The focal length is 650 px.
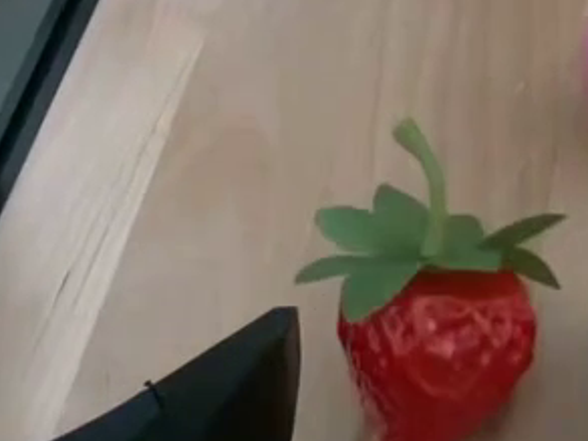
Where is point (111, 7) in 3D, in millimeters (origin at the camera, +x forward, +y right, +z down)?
(150, -39, -47)

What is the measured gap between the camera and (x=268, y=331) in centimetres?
9.4

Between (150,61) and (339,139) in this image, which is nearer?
(339,139)

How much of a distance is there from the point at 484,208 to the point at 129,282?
66 mm

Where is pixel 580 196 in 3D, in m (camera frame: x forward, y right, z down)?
(0.094, 0.044, -0.004)

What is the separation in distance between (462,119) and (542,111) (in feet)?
0.043

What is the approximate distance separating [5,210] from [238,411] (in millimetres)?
88

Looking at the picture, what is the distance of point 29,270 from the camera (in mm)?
135

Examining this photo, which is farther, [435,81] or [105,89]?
[105,89]

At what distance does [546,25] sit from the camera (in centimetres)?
10.5

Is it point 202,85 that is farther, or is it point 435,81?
point 202,85

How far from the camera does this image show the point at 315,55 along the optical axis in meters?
0.123

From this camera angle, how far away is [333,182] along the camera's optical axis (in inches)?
4.46

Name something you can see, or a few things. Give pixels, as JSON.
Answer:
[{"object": "red strawberry", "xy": [435, 349]}]

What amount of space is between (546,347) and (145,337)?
0.225ft

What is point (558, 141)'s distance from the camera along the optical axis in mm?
98

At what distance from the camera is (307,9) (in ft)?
0.417

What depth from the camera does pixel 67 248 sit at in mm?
133
